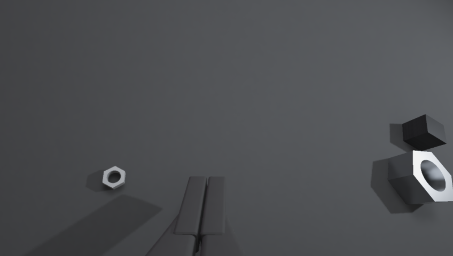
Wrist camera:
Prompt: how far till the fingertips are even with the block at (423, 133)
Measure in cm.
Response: 8.7 centimeters ahead.

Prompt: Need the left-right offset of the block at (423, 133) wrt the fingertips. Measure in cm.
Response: 18.2 centimeters right to line up with the block at (423, 133).

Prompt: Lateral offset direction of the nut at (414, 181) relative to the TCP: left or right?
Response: Right, judging by the image.

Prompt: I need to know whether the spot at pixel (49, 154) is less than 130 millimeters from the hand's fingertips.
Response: yes

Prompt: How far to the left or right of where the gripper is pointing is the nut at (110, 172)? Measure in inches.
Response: Approximately 2.0 inches left.

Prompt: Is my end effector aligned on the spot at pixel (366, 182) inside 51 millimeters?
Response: no

